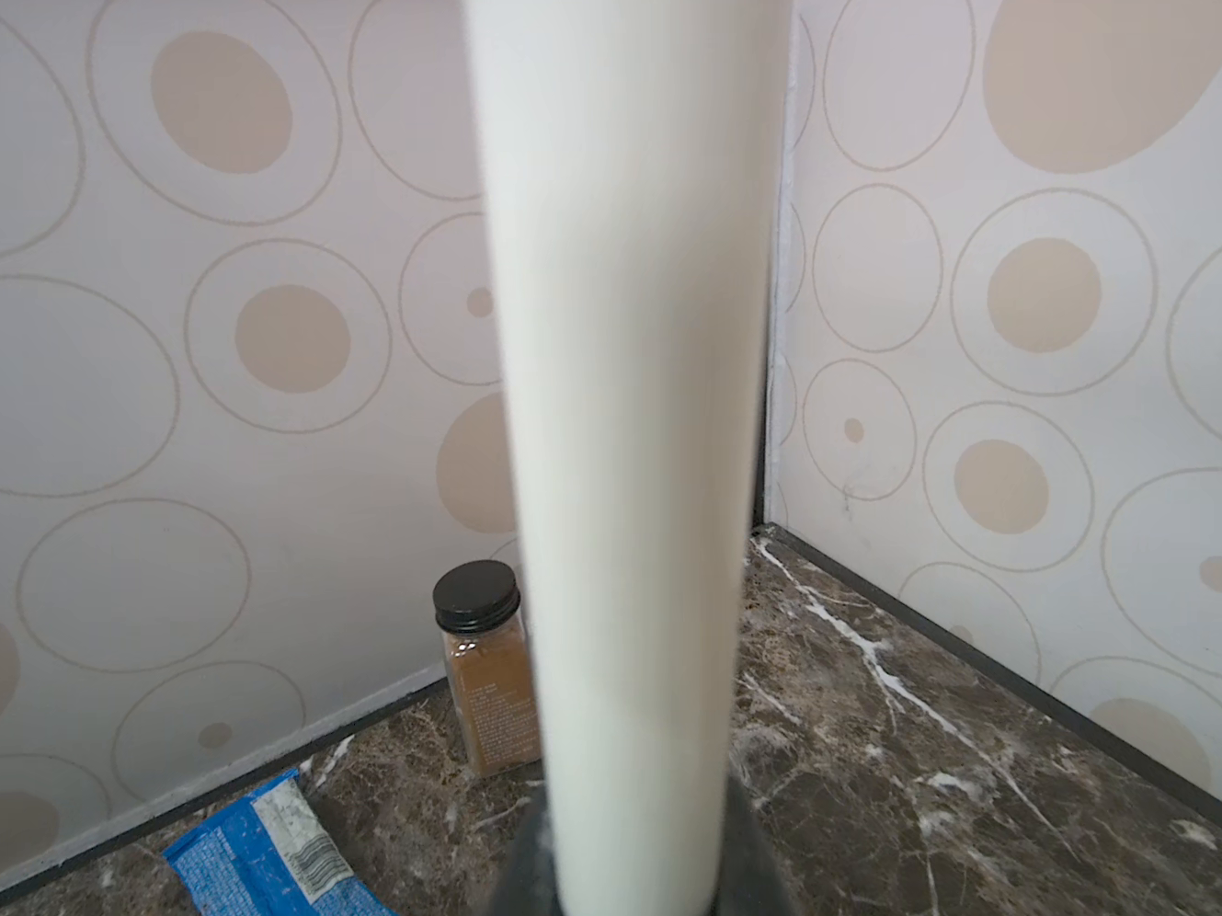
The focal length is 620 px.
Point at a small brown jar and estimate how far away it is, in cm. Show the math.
Location: (478, 588)
Endpoints: (469, 563), (511, 766)
Apparent span = √((511 - 469)² + (766 - 563)²) = 207 px
Actual span ≈ 11.0 cm
Distance from the camera = focal length · actual span / apparent span = 620 · 11.0 / 207 = 32.9 cm
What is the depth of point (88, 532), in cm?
33.1
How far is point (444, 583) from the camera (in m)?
0.320
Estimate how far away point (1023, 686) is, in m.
0.386
